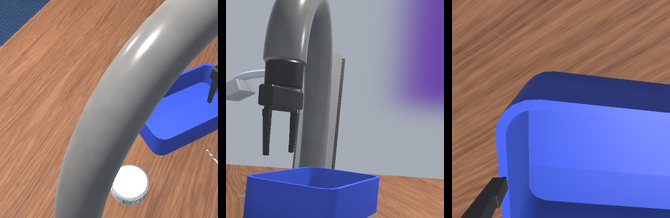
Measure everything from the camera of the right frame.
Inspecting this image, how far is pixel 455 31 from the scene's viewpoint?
0.198m

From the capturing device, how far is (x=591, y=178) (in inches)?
9.53

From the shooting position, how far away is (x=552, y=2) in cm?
18.0

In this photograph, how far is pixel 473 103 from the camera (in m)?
0.222

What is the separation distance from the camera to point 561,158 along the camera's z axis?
0.770 ft

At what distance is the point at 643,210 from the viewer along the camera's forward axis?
24.9 cm

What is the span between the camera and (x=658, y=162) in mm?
225
